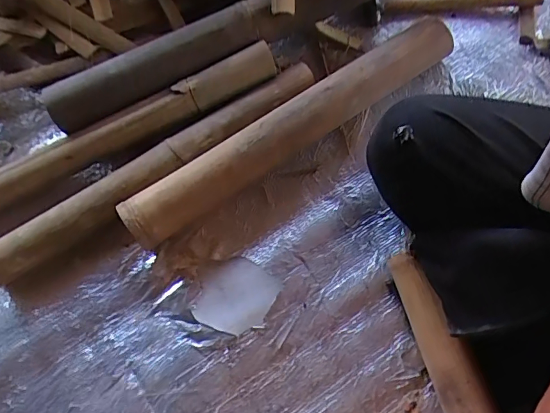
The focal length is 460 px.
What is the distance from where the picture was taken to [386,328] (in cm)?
59.6

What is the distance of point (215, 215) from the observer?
0.627m

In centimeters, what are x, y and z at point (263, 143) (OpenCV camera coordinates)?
(-1.6, -8.4, 60.5)

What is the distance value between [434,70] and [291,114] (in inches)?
9.79

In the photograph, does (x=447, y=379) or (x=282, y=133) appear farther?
(x=282, y=133)

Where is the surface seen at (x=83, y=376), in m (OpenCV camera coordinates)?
(-0.245, 0.216, 0.584)

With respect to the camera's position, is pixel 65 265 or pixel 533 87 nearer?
pixel 65 265

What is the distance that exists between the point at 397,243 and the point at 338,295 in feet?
0.363

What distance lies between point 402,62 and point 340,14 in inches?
6.34

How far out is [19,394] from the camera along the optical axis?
1.900 feet

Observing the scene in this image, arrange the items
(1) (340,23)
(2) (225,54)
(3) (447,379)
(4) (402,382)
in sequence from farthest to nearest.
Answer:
(1) (340,23)
(2) (225,54)
(4) (402,382)
(3) (447,379)

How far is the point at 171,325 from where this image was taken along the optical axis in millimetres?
595

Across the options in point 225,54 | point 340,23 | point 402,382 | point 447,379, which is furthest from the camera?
point 340,23

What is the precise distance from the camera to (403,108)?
0.499 m

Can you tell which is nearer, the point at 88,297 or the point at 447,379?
the point at 447,379

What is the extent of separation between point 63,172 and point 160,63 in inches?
8.18

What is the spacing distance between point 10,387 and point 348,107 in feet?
1.873

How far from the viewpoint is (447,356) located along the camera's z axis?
52.7 centimetres

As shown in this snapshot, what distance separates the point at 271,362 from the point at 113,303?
0.224 m

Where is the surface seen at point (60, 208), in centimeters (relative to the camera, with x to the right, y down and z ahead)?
(-27.9, 0.2, 59.6)

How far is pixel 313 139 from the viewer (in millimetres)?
644

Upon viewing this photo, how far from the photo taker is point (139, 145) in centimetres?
65.9

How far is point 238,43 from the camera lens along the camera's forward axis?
64.6 cm
